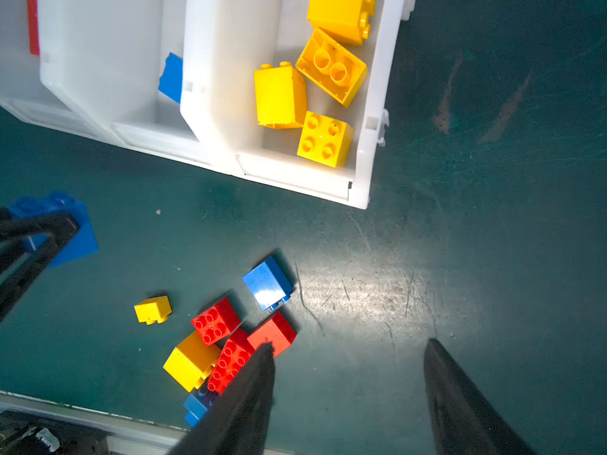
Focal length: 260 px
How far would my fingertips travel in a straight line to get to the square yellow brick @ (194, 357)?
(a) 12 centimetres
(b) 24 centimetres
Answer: b
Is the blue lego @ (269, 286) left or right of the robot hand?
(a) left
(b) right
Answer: a
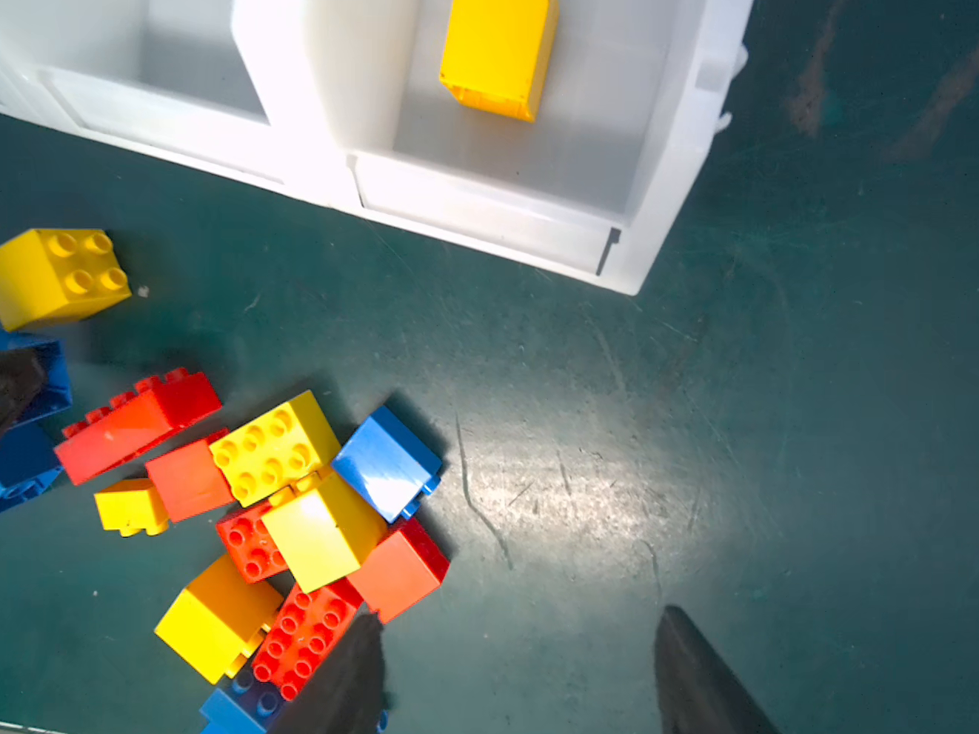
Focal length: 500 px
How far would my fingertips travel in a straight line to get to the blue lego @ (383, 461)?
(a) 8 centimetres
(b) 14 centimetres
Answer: b
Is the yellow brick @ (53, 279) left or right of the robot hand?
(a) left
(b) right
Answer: a
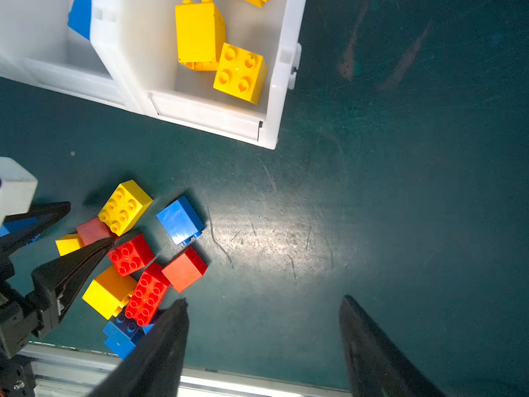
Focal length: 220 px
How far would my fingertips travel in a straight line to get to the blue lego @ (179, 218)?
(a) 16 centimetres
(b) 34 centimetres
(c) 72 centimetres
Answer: a
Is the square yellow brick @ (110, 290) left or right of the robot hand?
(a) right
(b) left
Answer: b
